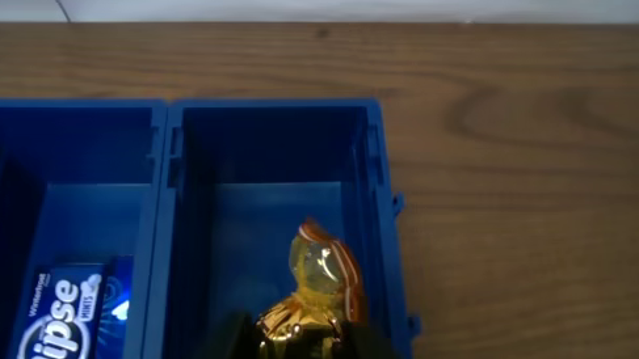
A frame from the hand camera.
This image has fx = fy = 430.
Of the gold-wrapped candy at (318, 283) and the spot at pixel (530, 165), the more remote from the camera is the spot at pixel (530, 165).
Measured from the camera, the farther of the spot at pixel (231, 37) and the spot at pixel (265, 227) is the spot at pixel (231, 37).
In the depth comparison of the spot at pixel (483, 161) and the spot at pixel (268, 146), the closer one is the spot at pixel (268, 146).
